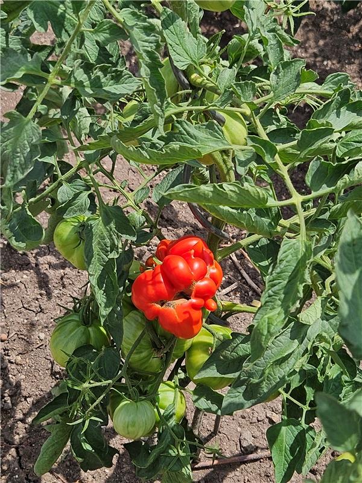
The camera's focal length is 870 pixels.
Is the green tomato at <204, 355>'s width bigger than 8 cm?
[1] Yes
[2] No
2

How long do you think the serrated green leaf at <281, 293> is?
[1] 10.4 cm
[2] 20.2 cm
1

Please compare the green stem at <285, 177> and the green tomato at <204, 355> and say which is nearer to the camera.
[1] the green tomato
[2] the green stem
2

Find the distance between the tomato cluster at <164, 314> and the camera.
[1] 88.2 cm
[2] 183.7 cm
1

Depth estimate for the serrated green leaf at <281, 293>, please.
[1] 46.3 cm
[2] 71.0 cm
2

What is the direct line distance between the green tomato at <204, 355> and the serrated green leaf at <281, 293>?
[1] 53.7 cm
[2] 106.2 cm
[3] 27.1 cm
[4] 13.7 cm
3

